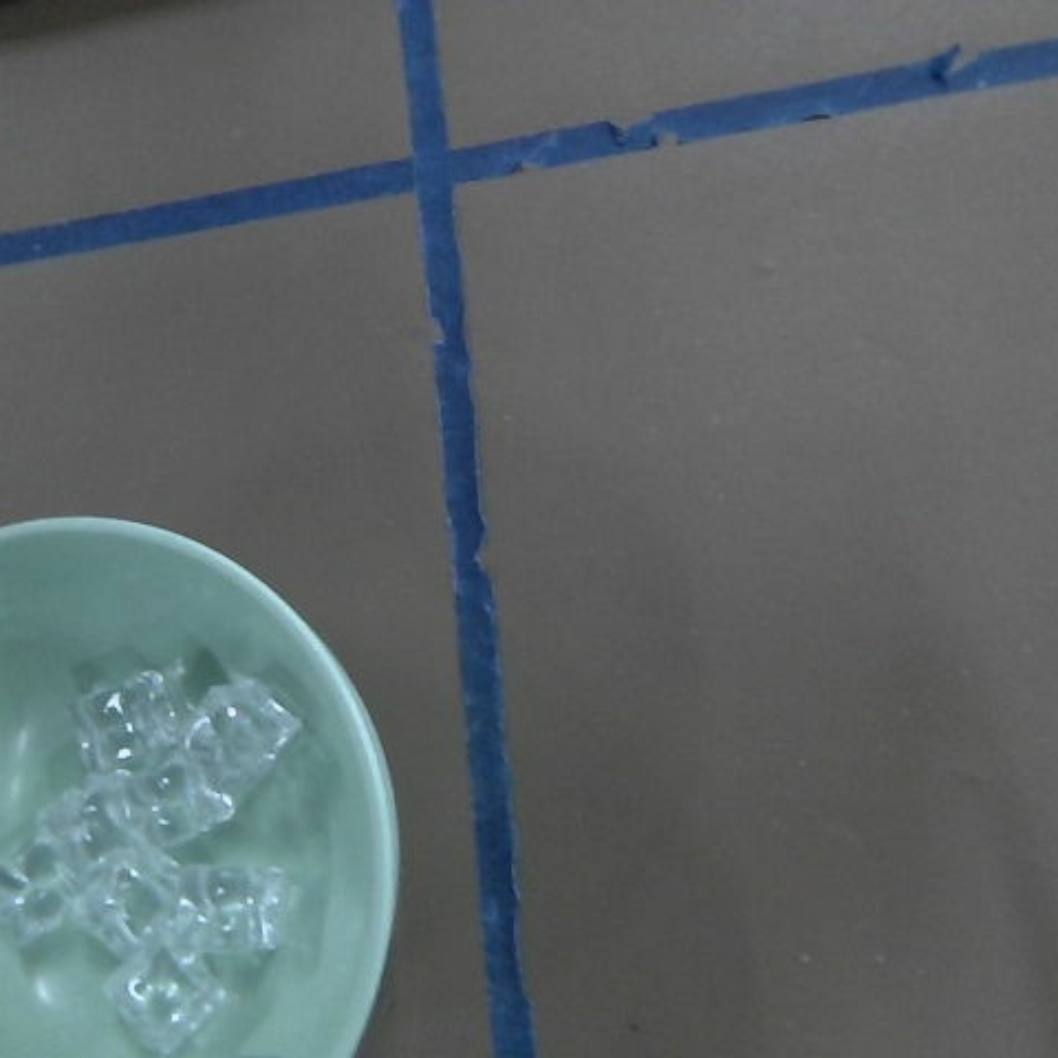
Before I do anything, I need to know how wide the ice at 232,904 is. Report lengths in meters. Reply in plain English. The ice at 232,904 is approximately 0.024 metres in width.
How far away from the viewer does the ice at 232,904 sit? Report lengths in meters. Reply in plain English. The ice at 232,904 is at a depth of 0.239 metres.
